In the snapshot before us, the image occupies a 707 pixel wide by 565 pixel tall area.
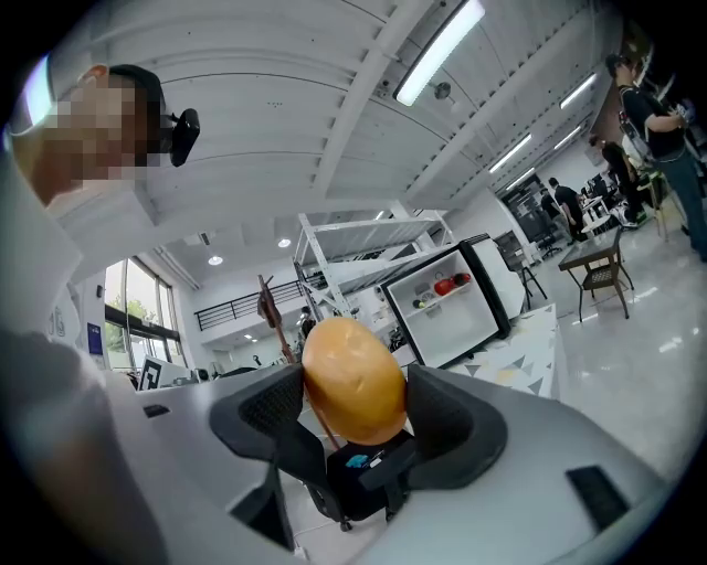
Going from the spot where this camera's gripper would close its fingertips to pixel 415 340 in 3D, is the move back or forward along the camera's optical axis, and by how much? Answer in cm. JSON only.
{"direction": "forward", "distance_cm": 57.3}

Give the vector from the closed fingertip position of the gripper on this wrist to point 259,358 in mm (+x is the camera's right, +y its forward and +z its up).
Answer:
(-3313, 4966, -2554)

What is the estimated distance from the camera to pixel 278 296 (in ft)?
19.329

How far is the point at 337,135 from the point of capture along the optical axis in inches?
52.75

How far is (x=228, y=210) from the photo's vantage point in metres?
1.501

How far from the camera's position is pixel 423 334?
0.862 m

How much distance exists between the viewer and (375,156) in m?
1.929

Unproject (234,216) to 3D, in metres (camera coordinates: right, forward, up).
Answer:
(-1.328, 1.550, 0.740)

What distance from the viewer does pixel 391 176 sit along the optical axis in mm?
2444

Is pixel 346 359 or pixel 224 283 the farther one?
pixel 224 283

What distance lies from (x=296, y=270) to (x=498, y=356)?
5.297 ft

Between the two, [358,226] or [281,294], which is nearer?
[358,226]

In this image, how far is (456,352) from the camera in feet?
2.167

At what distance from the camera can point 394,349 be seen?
183.2cm

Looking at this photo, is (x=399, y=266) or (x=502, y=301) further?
(x=399, y=266)

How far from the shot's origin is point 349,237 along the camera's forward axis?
1517 millimetres

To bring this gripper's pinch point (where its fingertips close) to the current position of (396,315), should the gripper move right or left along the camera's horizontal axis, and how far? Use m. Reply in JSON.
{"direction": "right", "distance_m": 0.187}

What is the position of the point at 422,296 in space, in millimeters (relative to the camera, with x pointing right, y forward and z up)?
(377, 886, -72)

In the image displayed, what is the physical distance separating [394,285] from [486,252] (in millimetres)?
542

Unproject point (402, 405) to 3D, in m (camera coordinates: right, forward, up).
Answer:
(0.027, 0.080, -0.069)

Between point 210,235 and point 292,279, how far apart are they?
3075mm

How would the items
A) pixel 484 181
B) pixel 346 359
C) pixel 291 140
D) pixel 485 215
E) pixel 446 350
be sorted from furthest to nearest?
1. pixel 485 215
2. pixel 484 181
3. pixel 291 140
4. pixel 446 350
5. pixel 346 359

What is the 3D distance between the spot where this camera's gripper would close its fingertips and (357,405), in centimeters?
3.5

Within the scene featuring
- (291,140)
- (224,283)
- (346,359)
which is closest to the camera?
(346,359)

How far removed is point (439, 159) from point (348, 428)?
347.1cm

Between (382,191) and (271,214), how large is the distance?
197.3 cm

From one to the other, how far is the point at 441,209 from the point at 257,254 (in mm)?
5917
